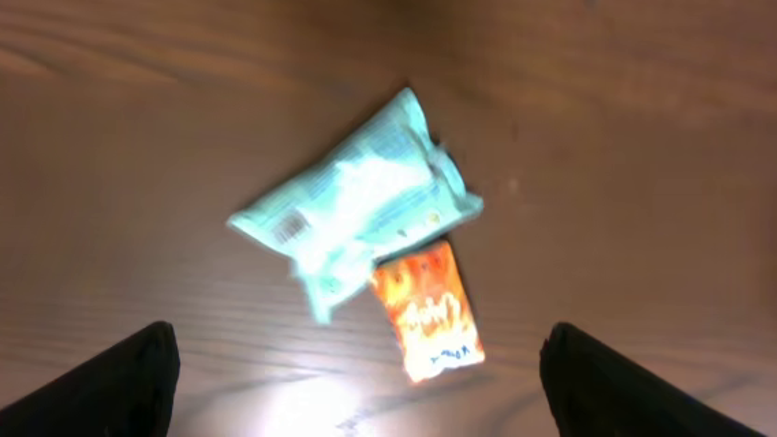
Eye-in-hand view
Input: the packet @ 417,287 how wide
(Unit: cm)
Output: Around 4.6 cm, I'd say.
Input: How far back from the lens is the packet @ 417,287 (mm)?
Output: Roughly 258 mm.
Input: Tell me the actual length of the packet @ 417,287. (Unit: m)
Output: close to 0.072 m
